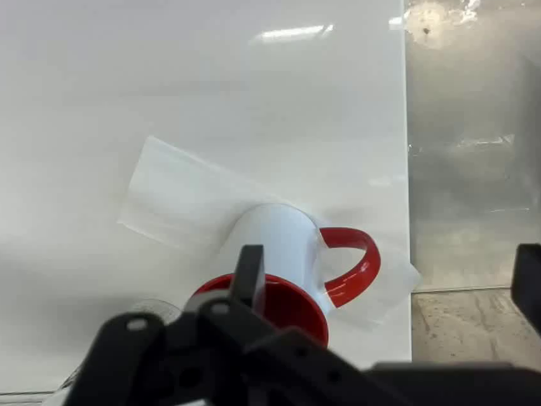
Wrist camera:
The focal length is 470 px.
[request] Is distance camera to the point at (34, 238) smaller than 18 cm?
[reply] no
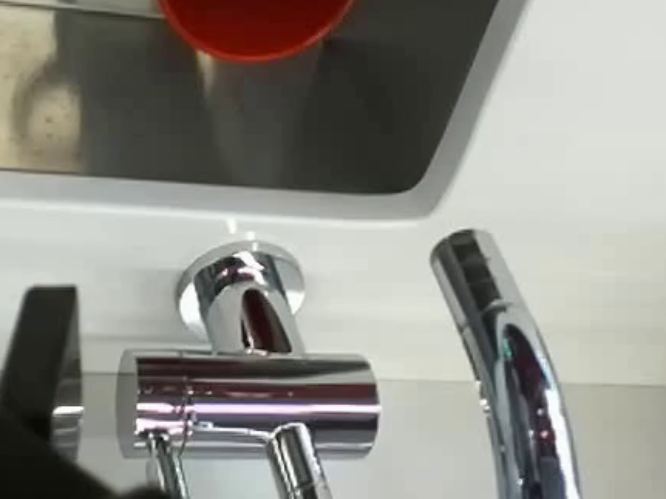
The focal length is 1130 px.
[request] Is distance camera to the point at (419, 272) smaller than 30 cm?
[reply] no
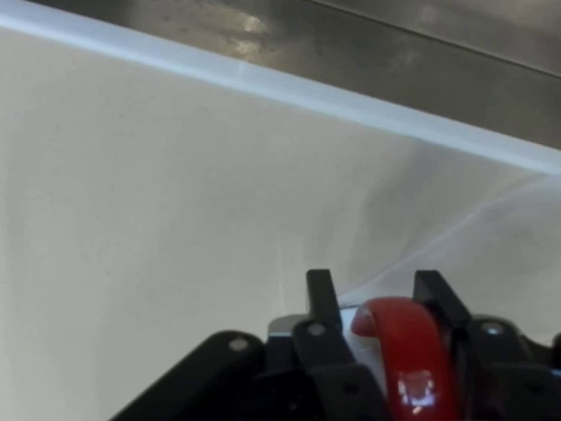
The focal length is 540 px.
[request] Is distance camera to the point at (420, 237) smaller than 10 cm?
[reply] no
